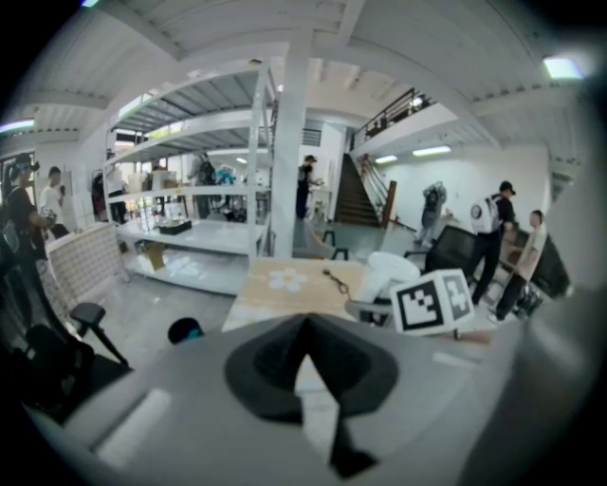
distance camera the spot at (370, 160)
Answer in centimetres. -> It's about 461.4 centimetres away.
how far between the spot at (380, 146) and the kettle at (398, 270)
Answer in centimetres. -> Around 489.5 centimetres, point to point.
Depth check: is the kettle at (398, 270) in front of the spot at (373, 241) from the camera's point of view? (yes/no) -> Yes
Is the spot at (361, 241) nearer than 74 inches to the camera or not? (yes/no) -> No
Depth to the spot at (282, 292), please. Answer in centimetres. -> It's 55.3 centimetres away.
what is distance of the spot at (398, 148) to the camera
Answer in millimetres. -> It's roughly 3434 millimetres from the lens.
